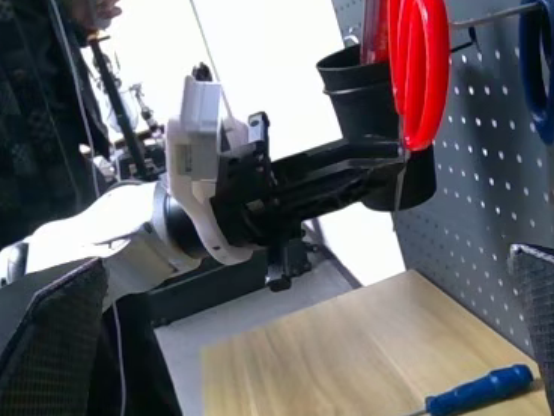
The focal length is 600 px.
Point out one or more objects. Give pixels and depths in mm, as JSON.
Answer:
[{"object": "slim blue-handled screwdriver", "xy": [444, 406], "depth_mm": 457}]

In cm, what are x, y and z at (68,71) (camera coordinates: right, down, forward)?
(-30.1, -19.7, 85.7)

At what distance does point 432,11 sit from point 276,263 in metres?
0.172

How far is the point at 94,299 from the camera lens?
0.093m

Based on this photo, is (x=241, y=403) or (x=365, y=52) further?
(x=241, y=403)

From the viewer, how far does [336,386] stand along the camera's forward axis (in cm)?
54.6

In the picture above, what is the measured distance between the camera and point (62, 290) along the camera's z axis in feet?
0.264

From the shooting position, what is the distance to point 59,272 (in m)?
0.088

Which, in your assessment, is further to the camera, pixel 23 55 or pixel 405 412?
pixel 23 55

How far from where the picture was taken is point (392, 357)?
1.843ft

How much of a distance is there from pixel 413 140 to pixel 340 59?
15.0 cm

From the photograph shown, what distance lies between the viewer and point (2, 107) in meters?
0.789

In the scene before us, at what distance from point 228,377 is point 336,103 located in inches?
13.60

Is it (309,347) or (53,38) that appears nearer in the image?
(309,347)

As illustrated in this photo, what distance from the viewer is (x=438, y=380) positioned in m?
0.505

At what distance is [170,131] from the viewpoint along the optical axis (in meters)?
0.311

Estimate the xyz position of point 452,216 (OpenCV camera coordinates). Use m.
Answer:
(0.172, 0.008, 0.589)

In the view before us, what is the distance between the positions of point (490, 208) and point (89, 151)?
591mm
